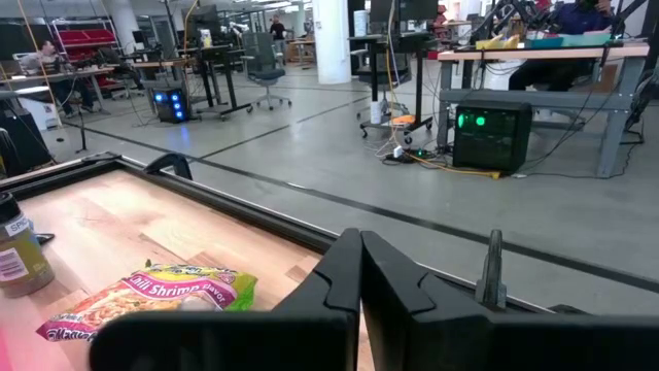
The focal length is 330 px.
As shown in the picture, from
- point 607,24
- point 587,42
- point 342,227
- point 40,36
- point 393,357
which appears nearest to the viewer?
point 393,357

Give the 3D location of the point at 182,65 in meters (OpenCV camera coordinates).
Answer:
(-2.153, -1.798, 4.888)

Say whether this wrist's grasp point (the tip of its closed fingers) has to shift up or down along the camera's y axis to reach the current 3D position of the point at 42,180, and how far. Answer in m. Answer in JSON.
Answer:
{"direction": "up", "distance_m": 0.032}

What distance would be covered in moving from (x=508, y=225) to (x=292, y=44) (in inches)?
220.85

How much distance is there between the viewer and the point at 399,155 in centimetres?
305.5

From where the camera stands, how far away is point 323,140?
12.311ft

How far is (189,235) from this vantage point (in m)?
0.451

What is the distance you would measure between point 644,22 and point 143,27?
5870mm

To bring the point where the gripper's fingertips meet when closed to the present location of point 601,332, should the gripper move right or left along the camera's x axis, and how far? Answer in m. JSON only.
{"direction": "right", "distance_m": 0.018}

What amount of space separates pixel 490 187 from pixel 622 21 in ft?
4.810

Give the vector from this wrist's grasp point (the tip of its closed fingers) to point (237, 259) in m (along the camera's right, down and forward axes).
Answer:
(-0.119, 0.065, 0.286)

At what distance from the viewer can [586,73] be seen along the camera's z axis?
2743mm

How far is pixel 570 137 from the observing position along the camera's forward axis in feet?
10.577

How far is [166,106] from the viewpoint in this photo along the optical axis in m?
4.992

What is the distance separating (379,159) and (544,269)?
1752 millimetres

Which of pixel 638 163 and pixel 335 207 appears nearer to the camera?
pixel 335 207

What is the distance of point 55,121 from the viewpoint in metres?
4.356

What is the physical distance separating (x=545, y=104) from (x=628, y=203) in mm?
893

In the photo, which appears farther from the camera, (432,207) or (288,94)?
(288,94)

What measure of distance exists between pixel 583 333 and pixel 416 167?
2946 mm

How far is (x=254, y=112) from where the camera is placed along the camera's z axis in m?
5.245

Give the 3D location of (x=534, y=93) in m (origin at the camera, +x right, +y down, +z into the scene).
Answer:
(1.579, -0.729, 2.556)

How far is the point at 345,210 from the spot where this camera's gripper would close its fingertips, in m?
2.208

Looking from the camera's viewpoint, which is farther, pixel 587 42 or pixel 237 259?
pixel 587 42

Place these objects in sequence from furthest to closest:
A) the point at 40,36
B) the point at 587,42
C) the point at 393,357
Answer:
the point at 40,36 > the point at 587,42 > the point at 393,357

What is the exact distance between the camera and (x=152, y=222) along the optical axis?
492 mm

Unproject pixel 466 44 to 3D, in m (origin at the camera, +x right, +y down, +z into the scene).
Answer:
(1.127, -1.173, 2.730)
